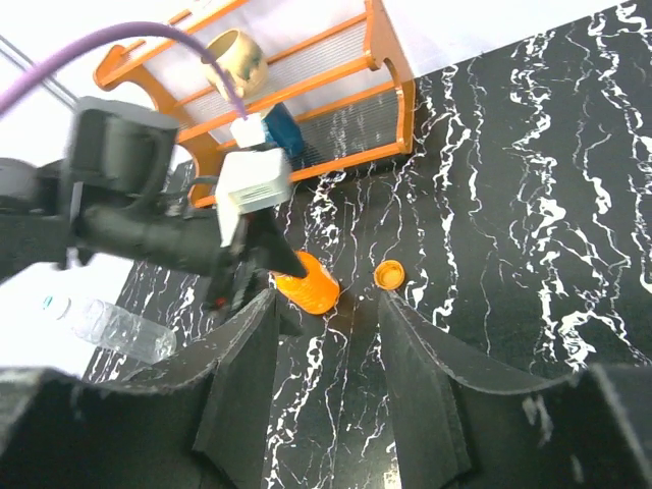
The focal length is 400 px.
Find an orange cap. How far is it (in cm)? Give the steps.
Pixel: (387, 273)
Edge pixels: (374, 275), (404, 275)
Size in pixels = 404 - 374 = 30 px
Actual size ≈ 4.2 cm
Distance = focal length · actual size / size in pixels = 400 · 4.2 / 30 = 56.0 cm
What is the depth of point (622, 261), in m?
0.410
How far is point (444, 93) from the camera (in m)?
0.684
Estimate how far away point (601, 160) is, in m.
0.479
